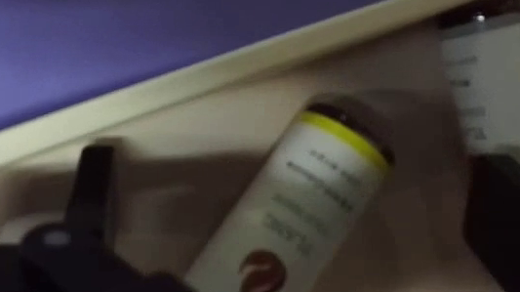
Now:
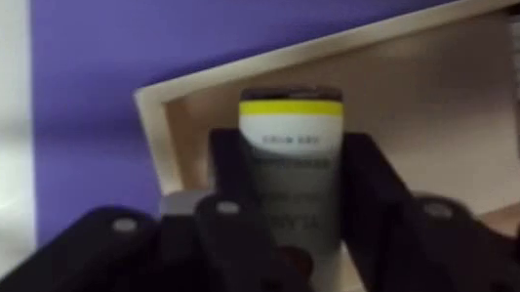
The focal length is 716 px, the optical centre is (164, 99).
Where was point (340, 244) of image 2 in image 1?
on the gripper
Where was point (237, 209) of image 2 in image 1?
on the gripper
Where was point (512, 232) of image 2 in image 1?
on the gripper
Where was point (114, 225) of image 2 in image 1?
on the gripper
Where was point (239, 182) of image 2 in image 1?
on the gripper
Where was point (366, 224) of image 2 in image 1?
on the gripper
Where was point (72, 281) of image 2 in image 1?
on the gripper
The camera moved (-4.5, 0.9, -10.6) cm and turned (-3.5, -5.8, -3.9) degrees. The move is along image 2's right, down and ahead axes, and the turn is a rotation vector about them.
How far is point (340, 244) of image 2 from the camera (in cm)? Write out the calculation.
Match in image 1: it moves with the camera, so can't triangulate
Depth ≈ 14.5 cm
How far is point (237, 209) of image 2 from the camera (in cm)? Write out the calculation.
Match in image 1: it moves with the camera, so can't triangulate
Depth ≈ 12.6 cm
